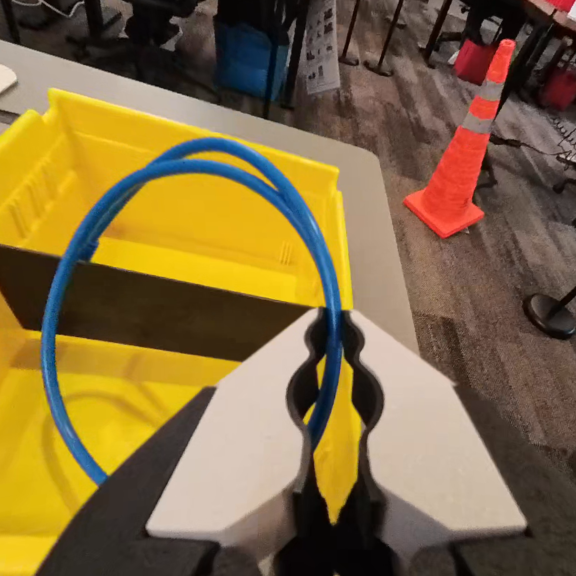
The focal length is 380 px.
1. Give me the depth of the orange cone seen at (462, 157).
163.6 centimeters
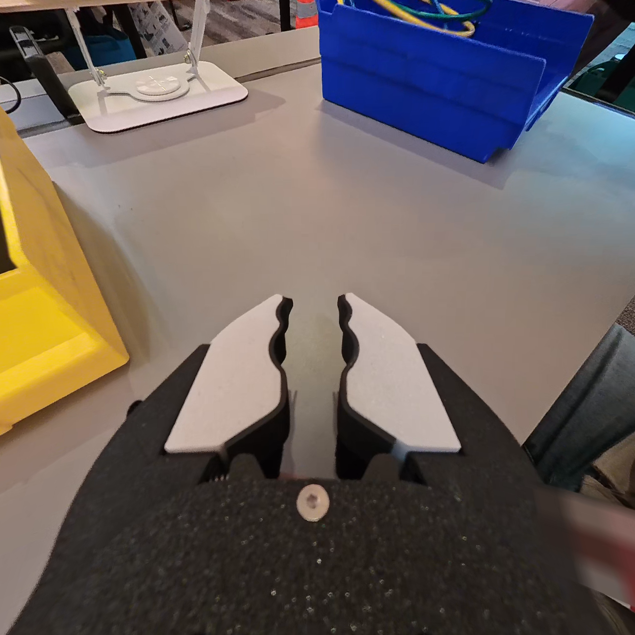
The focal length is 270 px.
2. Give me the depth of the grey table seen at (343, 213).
28.3 centimeters
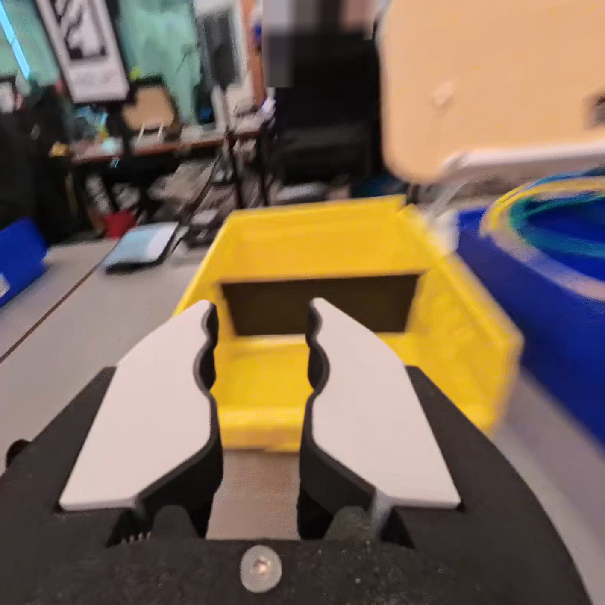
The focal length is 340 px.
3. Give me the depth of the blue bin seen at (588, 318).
24.1 centimeters
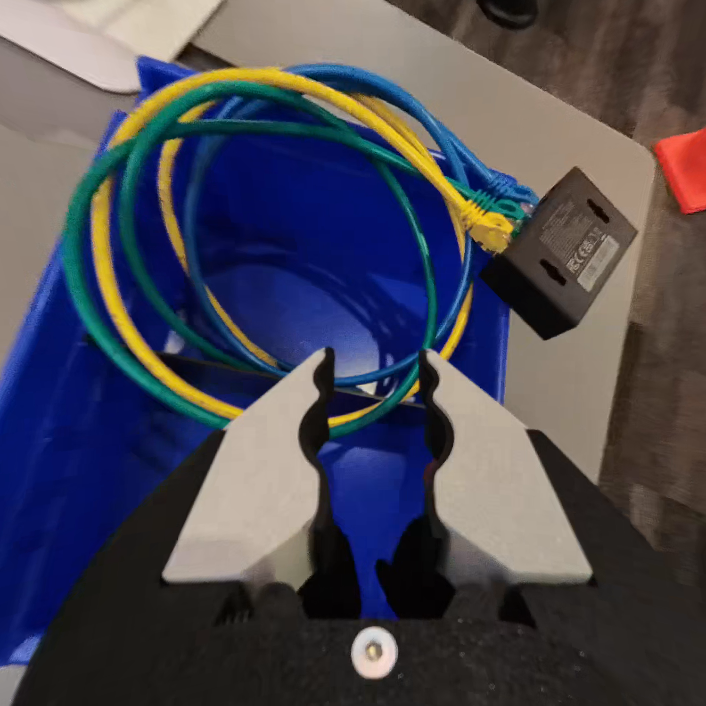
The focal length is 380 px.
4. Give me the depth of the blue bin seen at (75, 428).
19.7 centimeters
